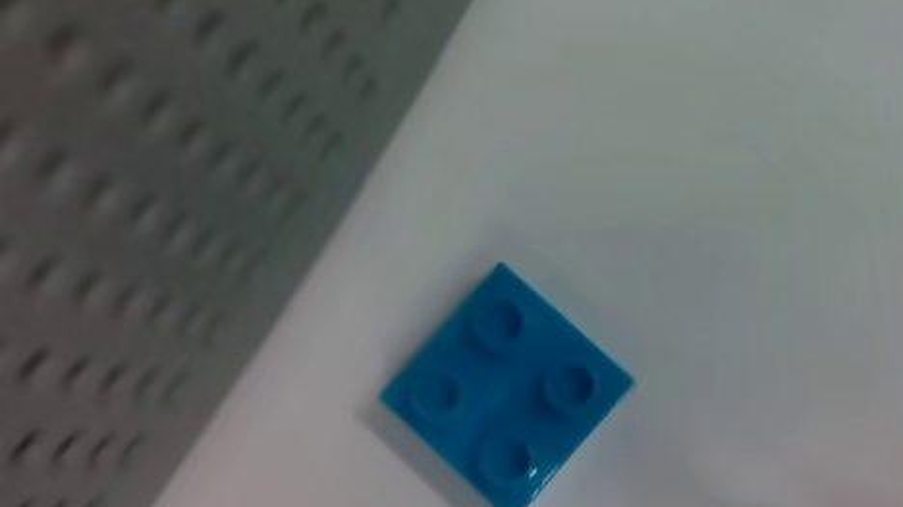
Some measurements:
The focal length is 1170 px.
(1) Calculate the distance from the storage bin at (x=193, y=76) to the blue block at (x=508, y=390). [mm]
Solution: 94 mm
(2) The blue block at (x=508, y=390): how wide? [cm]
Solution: 3.0 cm
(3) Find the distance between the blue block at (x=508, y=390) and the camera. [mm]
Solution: 197 mm
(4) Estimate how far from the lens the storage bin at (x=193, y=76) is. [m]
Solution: 0.120 m
